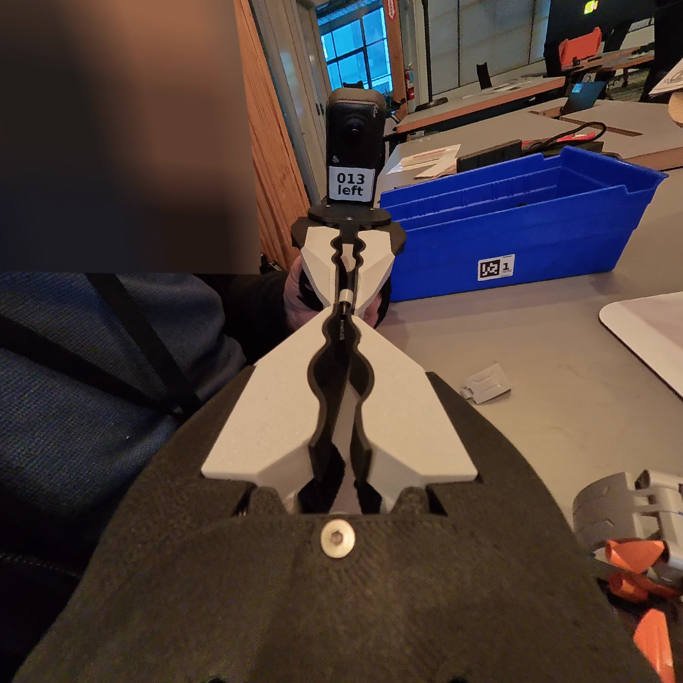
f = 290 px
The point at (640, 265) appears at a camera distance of 13.2 inches.
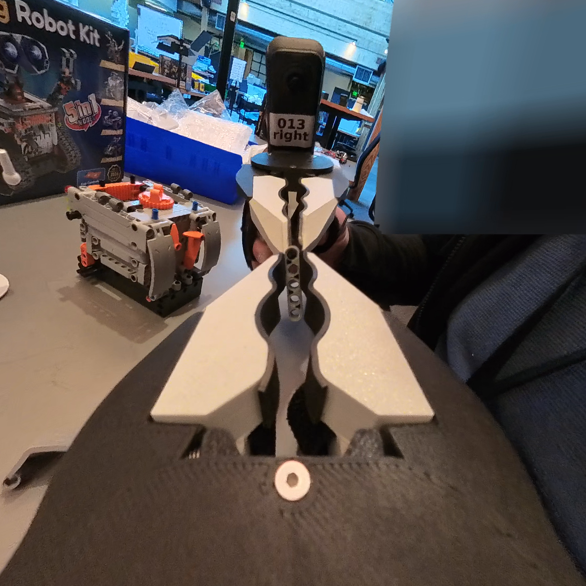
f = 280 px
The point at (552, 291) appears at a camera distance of 7.5 inches.
